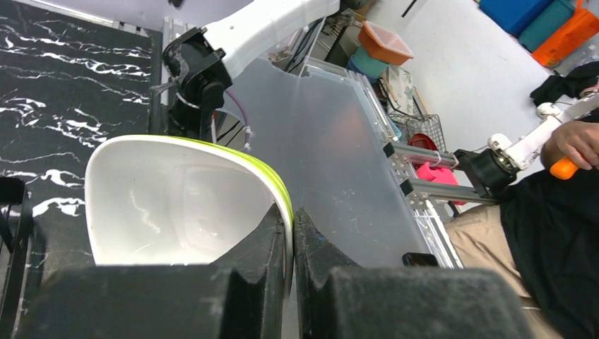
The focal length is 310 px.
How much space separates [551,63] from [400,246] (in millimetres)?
2045

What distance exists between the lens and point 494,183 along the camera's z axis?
31.31 inches

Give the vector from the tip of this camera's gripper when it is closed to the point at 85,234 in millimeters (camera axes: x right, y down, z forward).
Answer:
(-234, 52, 193)

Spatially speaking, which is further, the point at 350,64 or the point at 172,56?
the point at 350,64

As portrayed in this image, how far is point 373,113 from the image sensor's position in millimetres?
839

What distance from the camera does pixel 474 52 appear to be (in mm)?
2159

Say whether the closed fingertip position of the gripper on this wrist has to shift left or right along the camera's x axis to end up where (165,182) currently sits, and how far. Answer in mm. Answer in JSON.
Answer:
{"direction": "left", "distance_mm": 58}

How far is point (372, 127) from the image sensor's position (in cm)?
79.0

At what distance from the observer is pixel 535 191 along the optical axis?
0.794m

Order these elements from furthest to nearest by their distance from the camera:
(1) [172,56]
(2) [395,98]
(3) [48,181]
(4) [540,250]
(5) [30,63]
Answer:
1. (2) [395,98]
2. (4) [540,250]
3. (5) [30,63]
4. (1) [172,56]
5. (3) [48,181]

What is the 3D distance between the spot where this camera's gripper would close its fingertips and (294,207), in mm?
362

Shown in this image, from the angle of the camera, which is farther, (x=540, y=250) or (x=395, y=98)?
(x=395, y=98)

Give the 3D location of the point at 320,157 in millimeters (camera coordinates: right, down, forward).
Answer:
(53, -31, 618)

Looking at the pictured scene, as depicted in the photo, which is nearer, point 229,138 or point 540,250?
point 229,138

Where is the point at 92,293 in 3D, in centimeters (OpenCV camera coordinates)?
(-2.1, 1.3, 3.2)

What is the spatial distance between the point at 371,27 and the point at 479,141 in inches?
41.99

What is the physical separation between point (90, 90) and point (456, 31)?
101.22 inches

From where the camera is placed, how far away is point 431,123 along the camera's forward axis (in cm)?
221.6

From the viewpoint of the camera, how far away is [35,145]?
37.3cm

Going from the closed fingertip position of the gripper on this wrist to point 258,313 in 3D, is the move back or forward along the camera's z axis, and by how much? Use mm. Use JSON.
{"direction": "back", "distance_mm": 99}

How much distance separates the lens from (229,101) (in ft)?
1.931

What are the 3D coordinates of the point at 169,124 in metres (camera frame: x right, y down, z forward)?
(-0.195, -0.075, 0.478)

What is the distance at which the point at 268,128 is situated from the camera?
1.956 feet

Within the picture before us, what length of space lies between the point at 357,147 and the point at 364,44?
1.613 m

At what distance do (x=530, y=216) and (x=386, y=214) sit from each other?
1.451 ft

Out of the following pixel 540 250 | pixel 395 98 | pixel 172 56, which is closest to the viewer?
pixel 172 56

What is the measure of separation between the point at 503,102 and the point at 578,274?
160.8 centimetres
